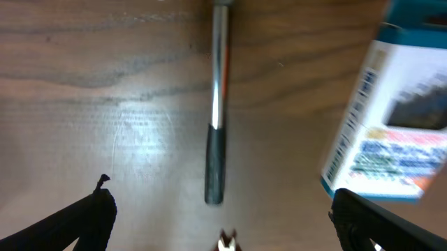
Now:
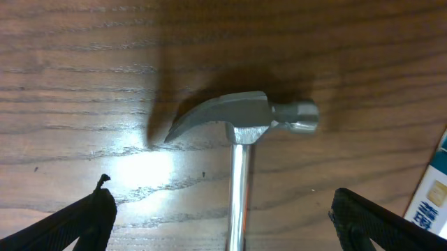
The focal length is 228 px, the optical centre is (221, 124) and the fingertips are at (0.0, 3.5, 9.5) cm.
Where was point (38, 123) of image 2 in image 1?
out of view
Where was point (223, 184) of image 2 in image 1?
[206, 57]
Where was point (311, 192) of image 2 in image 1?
[279, 66]
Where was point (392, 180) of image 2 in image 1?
[343, 56]
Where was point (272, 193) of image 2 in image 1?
[246, 66]
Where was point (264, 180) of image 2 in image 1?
[240, 53]
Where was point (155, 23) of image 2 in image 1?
out of view
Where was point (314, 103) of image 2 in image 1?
out of view
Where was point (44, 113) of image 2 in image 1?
out of view
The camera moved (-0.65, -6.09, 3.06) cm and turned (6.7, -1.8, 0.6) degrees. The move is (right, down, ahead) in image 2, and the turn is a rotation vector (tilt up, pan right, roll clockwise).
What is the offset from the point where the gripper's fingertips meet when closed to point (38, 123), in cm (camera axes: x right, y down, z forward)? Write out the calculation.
Same point in image 1: out of view, so can't triangulate
Depth by eye: about 11.3 cm
Right of the camera = (x - centre x) * depth / focal length = (38 - 221) * 11.3 / 228 = -9.1 cm
Down from the camera = (y - centre y) * depth / focal length = (123 - 124) * 11.3 / 228 = 0.0 cm
Offset = (right, down, depth) - fingertips = (-9.1, 0.0, 11.3) - (0.0, 3.5, 9.5) = (-9.1, -3.5, 1.8) cm
Is that point where the fingertips would close? no
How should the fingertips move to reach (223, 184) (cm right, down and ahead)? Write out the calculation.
Same point in image 1: (206, 57)
Lens distortion: small
Without the rotation = (206, 57) rotated by (-6.7, 1.8, -0.6) degrees = (213, 85)
Parallax in y = 85 - 184 = -99 px
Pixels from centre = 85 - 124 = -39 px
Depth = (focal length * move down - pixels from centre * move ahead) / parallax = (228 * (-6.09) - (-39) * 3.06) / (-99) = (-1388.52 - (-119.34)) / (-99) = -1269.18 / (-99) = 12.8 cm
Right of the camera = (x - centre x) * depth / focal length = (223 - 221) * 12.8 / 228 = 0.1 cm
Down from the camera = (y - centre y) * depth / focal length = (184 - 124) * 12.8 / 228 = 3.4 cm
Offset = (right, down, depth) - fingertips = (0.1, 3.4, 12.8) - (0.0, 3.5, 9.5) = (0.1, -0.1, 3.3) cm
Is that point where the fingertips would close? no
